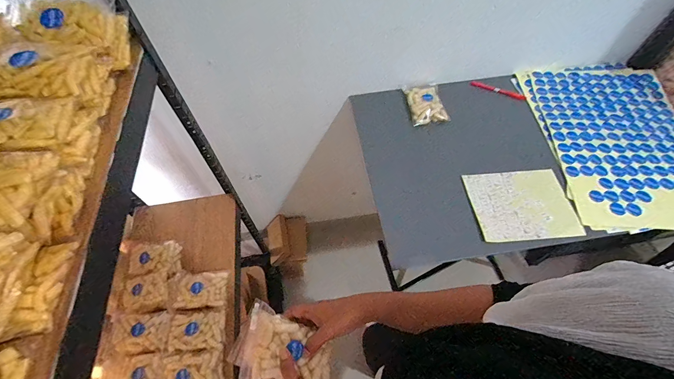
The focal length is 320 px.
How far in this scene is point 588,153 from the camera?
2.497ft

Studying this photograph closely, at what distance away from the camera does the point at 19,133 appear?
315mm

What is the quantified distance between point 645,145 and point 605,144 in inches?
3.64

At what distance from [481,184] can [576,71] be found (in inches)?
22.11

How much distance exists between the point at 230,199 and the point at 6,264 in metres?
0.683

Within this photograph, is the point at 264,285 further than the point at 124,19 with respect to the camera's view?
Yes

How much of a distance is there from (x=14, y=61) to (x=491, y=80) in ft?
3.315

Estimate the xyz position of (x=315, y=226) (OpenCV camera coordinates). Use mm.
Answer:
(-99, 168, 1443)

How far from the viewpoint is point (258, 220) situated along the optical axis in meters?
1.375

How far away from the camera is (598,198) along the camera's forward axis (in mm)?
692

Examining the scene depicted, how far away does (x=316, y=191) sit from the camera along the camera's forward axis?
1.388 metres

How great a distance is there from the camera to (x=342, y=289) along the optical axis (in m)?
1.453

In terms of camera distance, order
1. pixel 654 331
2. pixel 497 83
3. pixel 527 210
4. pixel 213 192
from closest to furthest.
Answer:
pixel 654 331 < pixel 527 210 < pixel 497 83 < pixel 213 192

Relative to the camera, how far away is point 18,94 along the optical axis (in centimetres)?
35.8

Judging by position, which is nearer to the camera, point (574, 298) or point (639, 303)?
point (639, 303)

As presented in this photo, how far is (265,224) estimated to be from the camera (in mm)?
1387

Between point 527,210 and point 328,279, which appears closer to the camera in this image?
point 527,210

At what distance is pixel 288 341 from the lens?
1.555 ft

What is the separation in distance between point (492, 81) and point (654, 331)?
870mm

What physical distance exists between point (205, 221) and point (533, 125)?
3.066 ft

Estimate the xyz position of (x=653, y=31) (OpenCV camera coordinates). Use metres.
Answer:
(0.800, -0.402, 0.812)

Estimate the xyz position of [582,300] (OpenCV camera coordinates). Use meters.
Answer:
(0.182, 0.083, 0.238)

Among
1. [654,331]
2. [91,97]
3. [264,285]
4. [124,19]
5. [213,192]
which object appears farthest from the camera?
[264,285]
